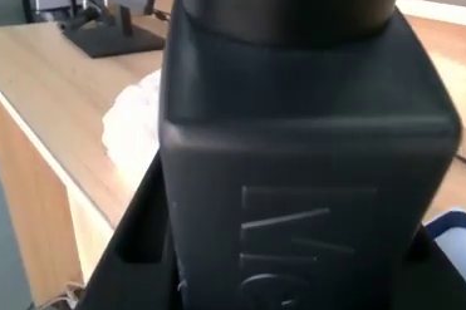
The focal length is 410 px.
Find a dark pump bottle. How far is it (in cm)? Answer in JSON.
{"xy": [310, 124], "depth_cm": 4.9}
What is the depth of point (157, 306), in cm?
7.0
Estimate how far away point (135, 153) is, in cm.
38.9
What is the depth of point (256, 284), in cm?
6.8
